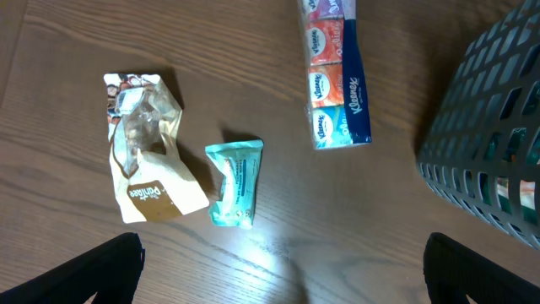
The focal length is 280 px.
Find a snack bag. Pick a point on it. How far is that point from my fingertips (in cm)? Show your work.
Where the fingertips would meet: at (268, 249), depth ≈ 9.5 cm
Snack bag: at (158, 191), depth ≈ 37.8 cm
Ahead = object depth − fingertip depth = 37.8 − 9.5 = 28.3 cm
Right of the fingertips ≈ -15.6 cm
Down from the fingertips ≈ 2.0 cm
Total distance = √(ahead² + right² + down²) = √(28.3² + (-15.6)² + 2.0²) = 32.4 cm
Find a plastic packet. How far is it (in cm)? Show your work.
Position in the image: (338, 115)
Edges: (307, 75), (363, 69)
Span in the image = √((363 − 307)² + (75 − 69)²) = 56 px
True span ≈ 7.0 cm
Depth = focal length × true span / span in the image = 280 × 7.0 / 56 = 35.0 cm
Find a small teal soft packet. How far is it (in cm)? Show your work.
Position in the image: (234, 156)
Edges: (234, 143), (234, 225)
Span in the image = 225 − 143 = 82 px
True span ≈ 11.6 cm
Depth = focal length × true span / span in the image = 280 × 11.6 / 82 = 39.6 cm
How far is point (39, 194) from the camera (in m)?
0.44
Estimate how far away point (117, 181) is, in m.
0.42
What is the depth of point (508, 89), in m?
0.22
